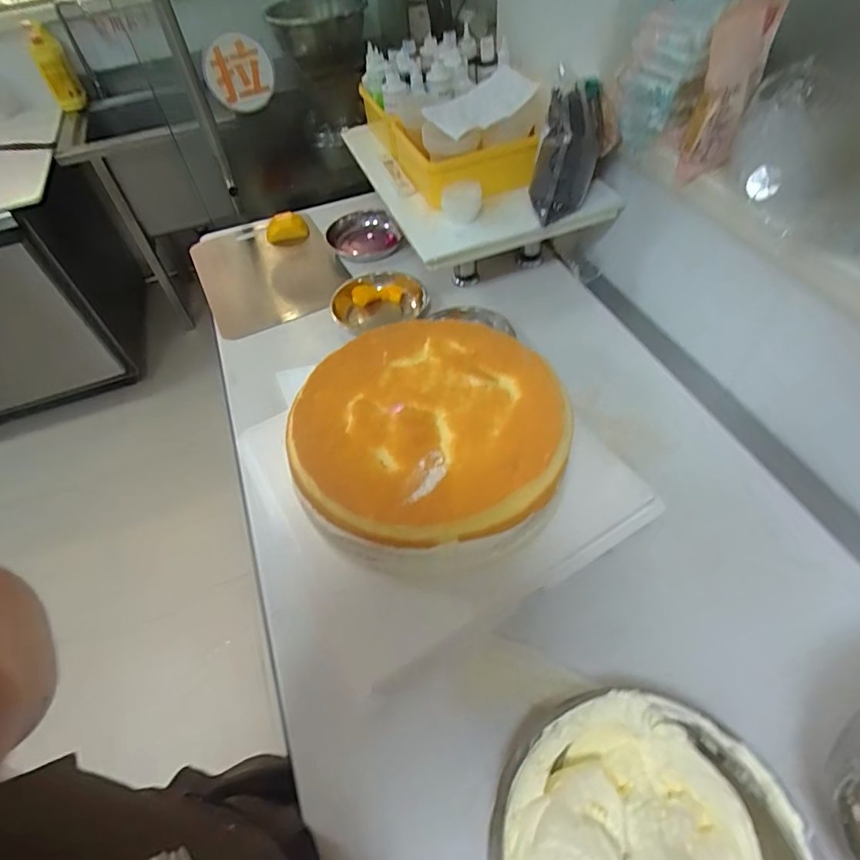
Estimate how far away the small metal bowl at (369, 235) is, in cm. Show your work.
Endpoints: (325, 236), (403, 236)
True size ≈ 17.8 cm
Size in the image = 403 - 325 = 78 px
Focal length ≈ 510 px
Distance = focal length · true size / size in the image = 510 · 17.8 / 78 = 116.4 cm
